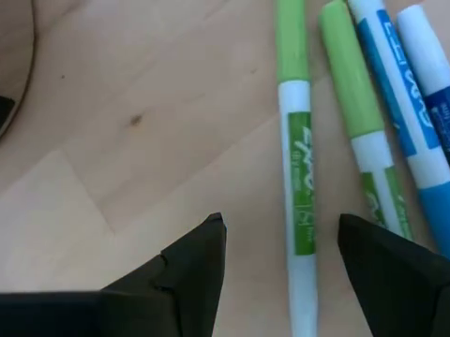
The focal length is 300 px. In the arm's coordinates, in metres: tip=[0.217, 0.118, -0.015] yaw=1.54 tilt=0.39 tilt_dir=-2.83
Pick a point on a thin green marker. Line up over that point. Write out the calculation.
Thin green marker: pixel (296, 178)
Where the gripper would land: (280, 223)
Offset right in the image ≈ 0.006 m
Offset up in the image ≈ 0.016 m
Image right, in the arm's axes = (cos(yaw), sin(yaw)) = (cos(1.54), sin(1.54)) = (0.031, 1.000)
Image up, in the arm's axes = (-sin(yaw), cos(yaw)) = (-1.000, 0.031)
Move = offset right × image right + offset up × image up = 0.006 × (0.031, 1.000) + 0.016 × (-1.000, 0.031) = (-0.016, 0.006) m
Target = tip + move = (0.217, 0.118) + (-0.016, 0.006) = (0.201, 0.124) m
Distance to move = √((-0.016)² + 0.006²) = 0.017 m
Already lined up (within 0.02 m)? 0.017 < 0.02, so yes
